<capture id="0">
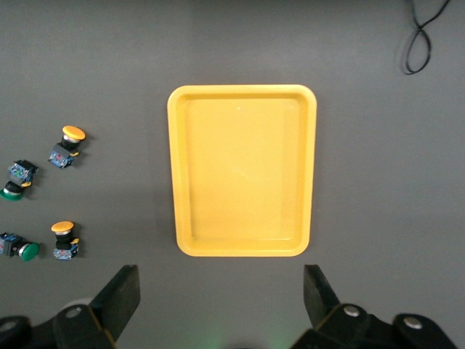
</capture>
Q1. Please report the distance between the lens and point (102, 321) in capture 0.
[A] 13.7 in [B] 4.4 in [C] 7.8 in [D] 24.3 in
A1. B

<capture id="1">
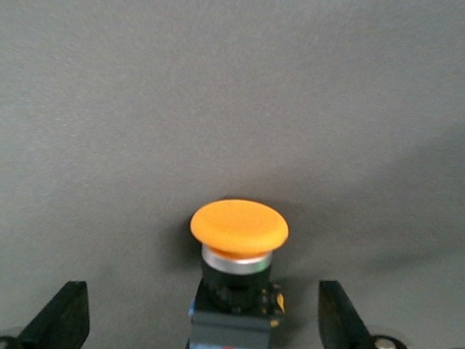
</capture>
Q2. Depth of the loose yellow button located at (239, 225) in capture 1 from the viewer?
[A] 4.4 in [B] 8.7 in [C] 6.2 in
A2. C

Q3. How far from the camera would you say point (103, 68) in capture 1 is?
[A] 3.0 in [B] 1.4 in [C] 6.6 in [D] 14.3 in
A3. C

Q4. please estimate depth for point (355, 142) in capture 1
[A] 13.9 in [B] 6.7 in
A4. B

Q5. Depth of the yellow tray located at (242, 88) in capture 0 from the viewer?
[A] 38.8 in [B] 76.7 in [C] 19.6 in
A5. C

